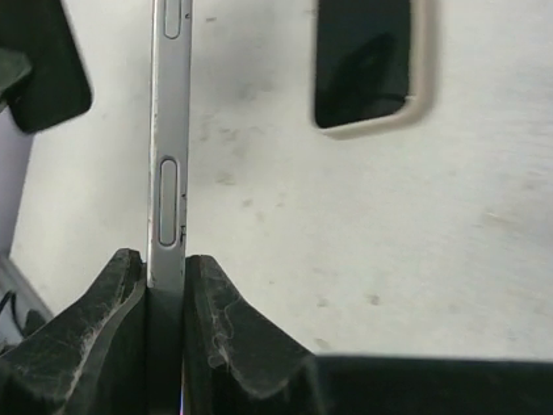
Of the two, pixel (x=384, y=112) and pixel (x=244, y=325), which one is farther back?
Pixel (x=384, y=112)
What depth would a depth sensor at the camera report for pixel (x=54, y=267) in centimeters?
65.7 cm
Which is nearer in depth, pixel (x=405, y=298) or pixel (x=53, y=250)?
Pixel (x=405, y=298)
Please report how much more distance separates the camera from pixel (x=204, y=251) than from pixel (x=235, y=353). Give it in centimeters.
35.7 cm
